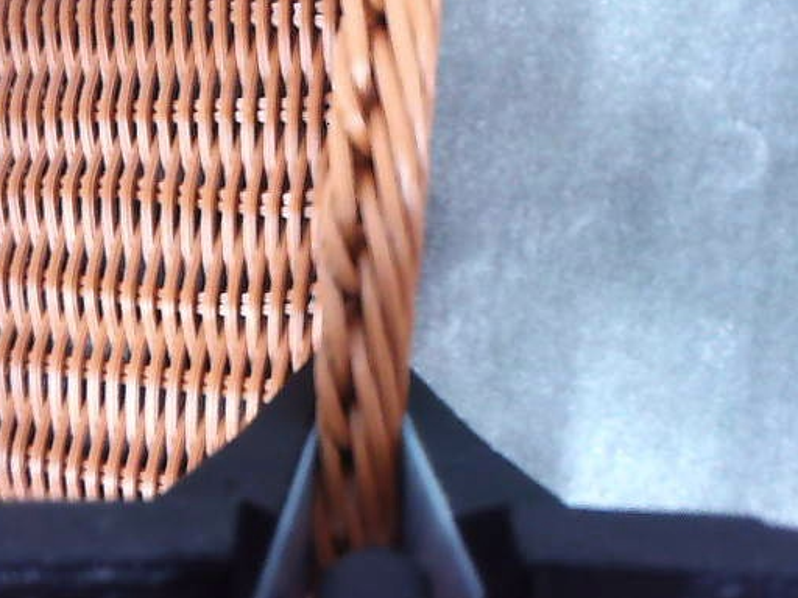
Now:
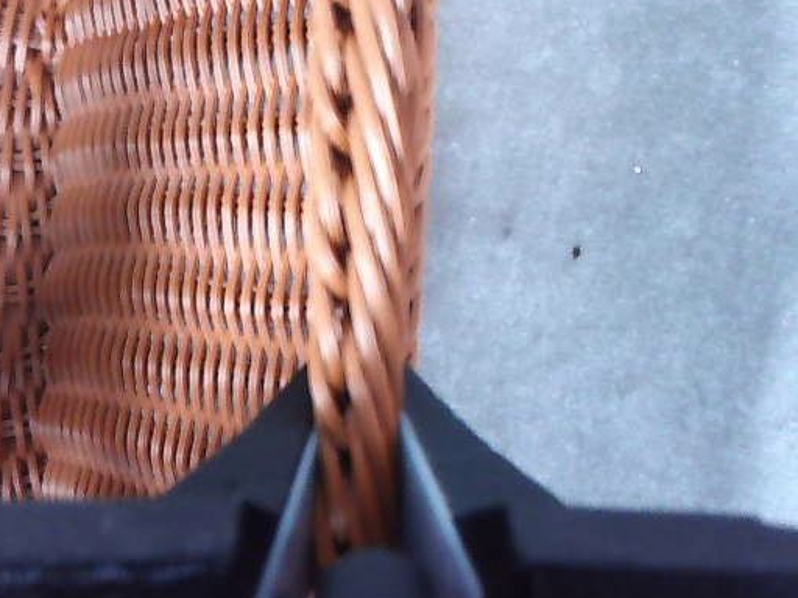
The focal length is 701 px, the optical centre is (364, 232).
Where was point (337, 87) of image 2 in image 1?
moved
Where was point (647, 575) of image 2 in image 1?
on the gripper
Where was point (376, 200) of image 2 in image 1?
moved
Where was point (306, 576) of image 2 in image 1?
on the gripper
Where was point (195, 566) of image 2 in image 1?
on the gripper
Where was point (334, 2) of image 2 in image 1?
moved
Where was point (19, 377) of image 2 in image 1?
out of view
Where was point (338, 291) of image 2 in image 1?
moved
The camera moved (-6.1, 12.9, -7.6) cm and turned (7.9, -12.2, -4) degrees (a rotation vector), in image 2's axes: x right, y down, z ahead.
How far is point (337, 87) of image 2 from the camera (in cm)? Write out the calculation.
In image 1: it moved, so can't triangulate
Depth by eye ~ 10.4 cm
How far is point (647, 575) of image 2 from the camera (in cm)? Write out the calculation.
In image 1: it moves with the camera, so can't triangulate
Depth by eye ~ 5.3 cm
